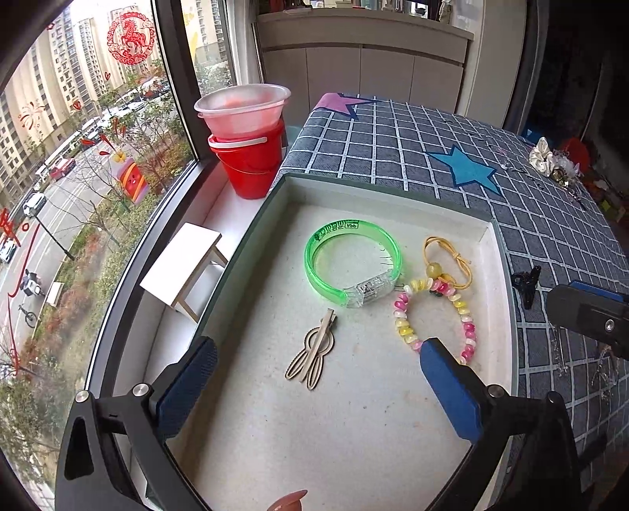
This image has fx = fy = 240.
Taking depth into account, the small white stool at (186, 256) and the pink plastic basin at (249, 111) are 21.6 inches apart.
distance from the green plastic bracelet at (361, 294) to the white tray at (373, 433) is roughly 3.8 inches
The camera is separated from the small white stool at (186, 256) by 26.8 inches.
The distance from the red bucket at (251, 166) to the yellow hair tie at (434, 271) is 36.9 inches.
